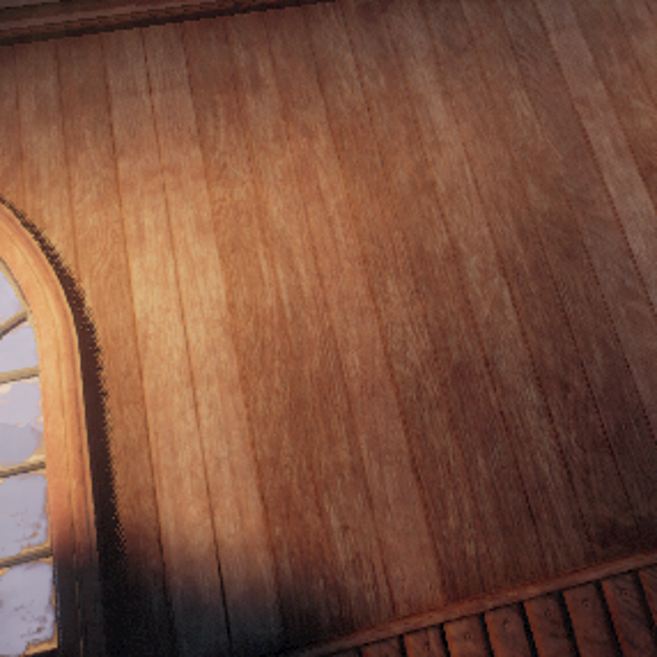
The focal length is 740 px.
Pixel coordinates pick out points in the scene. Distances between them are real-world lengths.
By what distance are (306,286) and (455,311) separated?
66 cm

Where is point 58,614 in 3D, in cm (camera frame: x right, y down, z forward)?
(-94, 100, 280)

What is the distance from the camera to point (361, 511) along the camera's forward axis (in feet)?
9.56

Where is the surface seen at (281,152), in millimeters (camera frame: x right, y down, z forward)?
(-205, -828, 3417)

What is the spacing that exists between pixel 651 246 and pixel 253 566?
86.2 inches

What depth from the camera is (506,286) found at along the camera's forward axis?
3.19 meters

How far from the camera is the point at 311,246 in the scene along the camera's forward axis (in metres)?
3.27

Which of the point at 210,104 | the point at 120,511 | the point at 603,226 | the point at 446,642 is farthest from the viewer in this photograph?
the point at 210,104

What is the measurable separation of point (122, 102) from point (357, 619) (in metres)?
2.50

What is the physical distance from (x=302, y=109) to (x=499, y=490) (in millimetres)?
1963

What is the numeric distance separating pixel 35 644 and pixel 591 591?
4176 millimetres

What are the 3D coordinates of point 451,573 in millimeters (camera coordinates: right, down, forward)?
(482, 922, 2833)

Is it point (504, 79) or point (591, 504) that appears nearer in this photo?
point (591, 504)

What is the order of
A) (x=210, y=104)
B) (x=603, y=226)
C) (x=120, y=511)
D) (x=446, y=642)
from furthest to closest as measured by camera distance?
(x=210, y=104), (x=603, y=226), (x=120, y=511), (x=446, y=642)

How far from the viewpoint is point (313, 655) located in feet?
8.96

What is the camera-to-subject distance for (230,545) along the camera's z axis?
2.89m

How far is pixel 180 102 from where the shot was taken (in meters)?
3.51

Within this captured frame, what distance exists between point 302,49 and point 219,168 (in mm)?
775

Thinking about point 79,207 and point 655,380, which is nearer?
point 655,380

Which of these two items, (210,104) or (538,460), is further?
(210,104)

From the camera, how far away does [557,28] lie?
3.62m

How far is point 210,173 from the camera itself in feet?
11.1

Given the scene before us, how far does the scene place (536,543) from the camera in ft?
9.37
